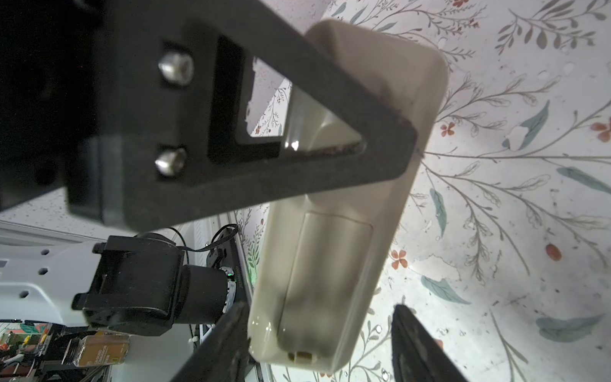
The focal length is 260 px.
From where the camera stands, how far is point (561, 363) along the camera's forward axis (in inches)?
4.77

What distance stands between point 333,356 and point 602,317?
0.413 ft

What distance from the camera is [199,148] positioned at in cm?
6.9

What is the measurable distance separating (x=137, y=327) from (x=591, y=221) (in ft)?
1.172

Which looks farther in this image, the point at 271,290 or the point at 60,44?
the point at 271,290

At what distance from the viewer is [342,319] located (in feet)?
0.332

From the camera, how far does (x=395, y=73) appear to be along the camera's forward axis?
7.1cm

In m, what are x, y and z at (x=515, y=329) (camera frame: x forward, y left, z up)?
(0.137, -0.113, -0.069)

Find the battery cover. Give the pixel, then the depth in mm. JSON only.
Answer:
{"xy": [324, 267], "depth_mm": 94}

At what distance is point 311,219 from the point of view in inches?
3.44

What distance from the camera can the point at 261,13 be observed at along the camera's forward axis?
0.053m

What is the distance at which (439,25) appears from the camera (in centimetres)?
23.2

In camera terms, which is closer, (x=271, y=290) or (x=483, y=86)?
(x=271, y=290)

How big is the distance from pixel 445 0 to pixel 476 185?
18.6 centimetres

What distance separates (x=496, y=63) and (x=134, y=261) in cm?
36.2

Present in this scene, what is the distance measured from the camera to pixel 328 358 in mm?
109

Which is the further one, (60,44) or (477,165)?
(477,165)

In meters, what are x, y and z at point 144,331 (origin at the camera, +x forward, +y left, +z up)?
(0.278, 0.161, -0.131)
